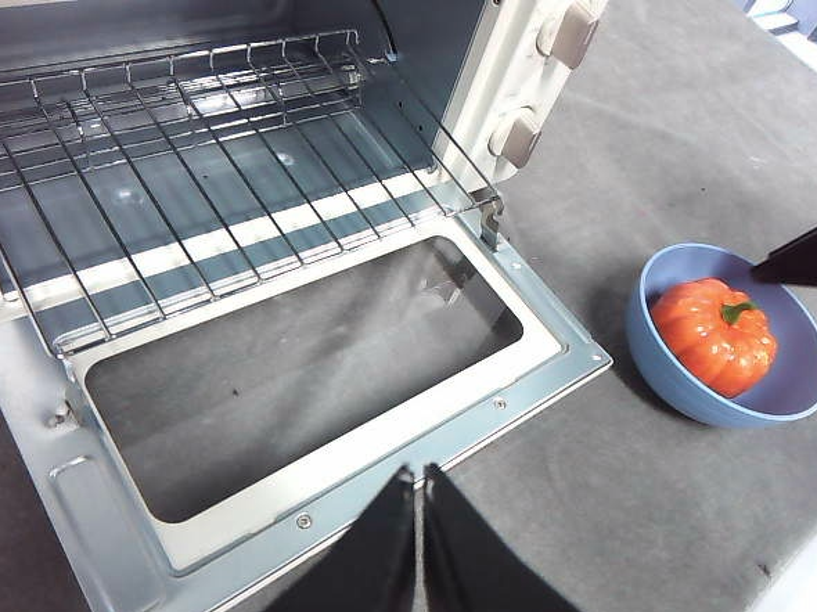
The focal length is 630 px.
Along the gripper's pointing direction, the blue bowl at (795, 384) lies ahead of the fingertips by 25.8 cm.
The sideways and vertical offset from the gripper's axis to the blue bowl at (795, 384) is 24.3 cm right and 10.3 cm down.
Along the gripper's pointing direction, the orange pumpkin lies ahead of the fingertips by 26.0 cm.
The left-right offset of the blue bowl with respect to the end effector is 24.3 cm right.
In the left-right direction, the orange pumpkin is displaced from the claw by 18.2 cm right.
